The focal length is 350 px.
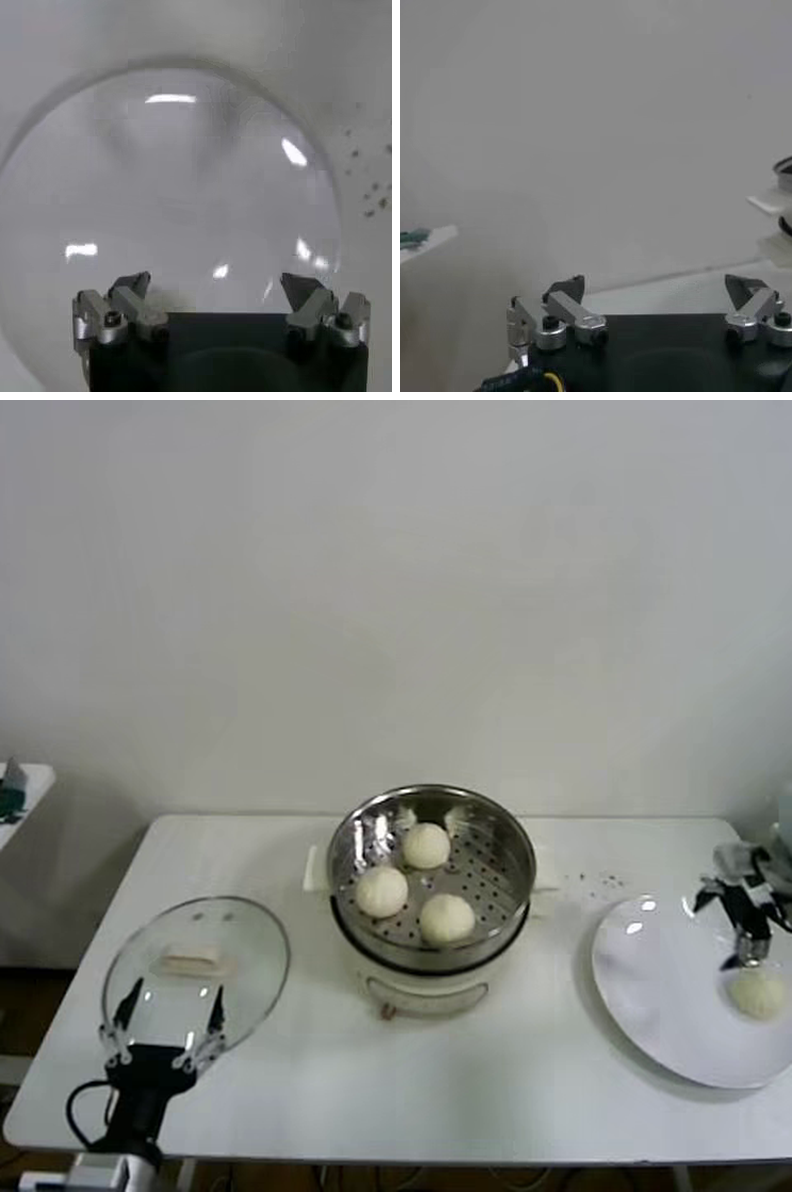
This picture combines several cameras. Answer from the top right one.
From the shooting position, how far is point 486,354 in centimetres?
83.7

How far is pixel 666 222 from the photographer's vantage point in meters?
0.70

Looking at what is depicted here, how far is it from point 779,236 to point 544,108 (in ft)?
1.63

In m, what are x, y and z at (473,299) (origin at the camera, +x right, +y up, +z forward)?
(-0.273, -0.233, 0.818)

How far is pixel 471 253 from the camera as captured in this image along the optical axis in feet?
2.62

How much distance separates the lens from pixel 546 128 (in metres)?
0.72

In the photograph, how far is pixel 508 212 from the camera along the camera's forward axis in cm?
76.4

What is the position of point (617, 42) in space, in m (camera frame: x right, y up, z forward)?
(0.043, 0.290, 0.661)

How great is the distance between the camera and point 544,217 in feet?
2.46

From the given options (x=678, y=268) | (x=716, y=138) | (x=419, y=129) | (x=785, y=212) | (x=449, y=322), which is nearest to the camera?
(x=785, y=212)

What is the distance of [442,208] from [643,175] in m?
0.44

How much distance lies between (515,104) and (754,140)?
47.4cm

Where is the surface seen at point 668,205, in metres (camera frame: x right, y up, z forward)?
(0.148, -0.020, 0.696)

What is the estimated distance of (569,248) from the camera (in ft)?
2.47

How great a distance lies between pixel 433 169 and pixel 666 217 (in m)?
0.50

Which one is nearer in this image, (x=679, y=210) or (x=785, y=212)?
(x=785, y=212)

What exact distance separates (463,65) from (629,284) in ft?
1.83

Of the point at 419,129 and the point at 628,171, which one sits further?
the point at 419,129

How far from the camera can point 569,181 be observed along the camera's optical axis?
72.6 centimetres

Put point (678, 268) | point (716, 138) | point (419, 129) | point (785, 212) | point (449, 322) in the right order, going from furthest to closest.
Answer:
point (449, 322)
point (419, 129)
point (678, 268)
point (716, 138)
point (785, 212)

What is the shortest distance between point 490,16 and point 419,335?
719 mm

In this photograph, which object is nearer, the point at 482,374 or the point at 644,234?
the point at 644,234

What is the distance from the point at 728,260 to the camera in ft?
2.27
